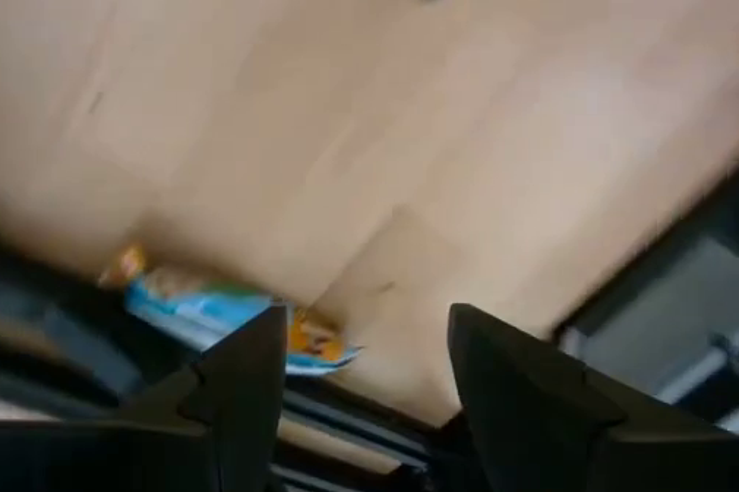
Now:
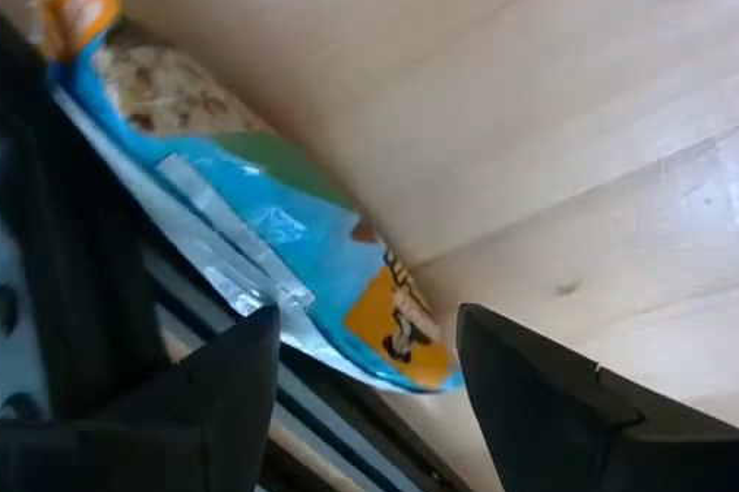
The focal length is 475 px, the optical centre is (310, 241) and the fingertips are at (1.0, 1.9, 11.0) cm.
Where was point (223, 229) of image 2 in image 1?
[215, 329]
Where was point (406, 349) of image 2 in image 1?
[317, 347]
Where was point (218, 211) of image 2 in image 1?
[210, 321]
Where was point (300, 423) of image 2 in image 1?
[295, 413]
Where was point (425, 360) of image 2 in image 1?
[330, 349]
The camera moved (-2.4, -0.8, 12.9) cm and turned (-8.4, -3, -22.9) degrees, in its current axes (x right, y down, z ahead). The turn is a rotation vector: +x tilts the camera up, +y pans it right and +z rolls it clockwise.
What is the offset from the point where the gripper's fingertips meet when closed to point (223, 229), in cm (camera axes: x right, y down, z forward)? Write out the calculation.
In image 1: (215, 329)
Lens distortion: small, but the point shifts too little to triangulate reliably
Depth by eye ≈ 9.3 cm
Right of the camera = (x - centre x) × depth / focal length = (223 - 310) × 9.3 / 475 = -1.7 cm
Down from the camera = (y - centre y) × depth / focal length = (229 - 241) × 9.3 / 475 = -0.2 cm
Offset = (right, down, depth) - fingertips = (-1.7, -0.2, 9.3) - (1.0, 1.9, 11.0) = (-2.7, -2.1, -1.7) cm
Between the fingers? no
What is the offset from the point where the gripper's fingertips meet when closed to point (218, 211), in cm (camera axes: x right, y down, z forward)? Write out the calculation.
In image 1: (210, 321)
Lens distortion: small
Without the rotation = (210, 321) rotated by (8.4, 3, 22.9) degrees = (227, 213)
Disparity in x = 227 - 218 = 9 px, too small to triangulate
Depth by eye ≈ 9.2 cm
Right of the camera = (x - centre x) × depth / focal length = (218 - 310) × 9.2 / 475 = -1.8 cm
Down from the camera = (y - centre y) × depth / focal length = (211 - 241) × 9.2 / 475 = -0.6 cm
Offset = (right, down, depth) - fingertips = (-1.8, -0.6, 9.2) - (1.0, 1.9, 11.0) = (-2.8, -2.5, -1.8) cm
Between the fingers? no
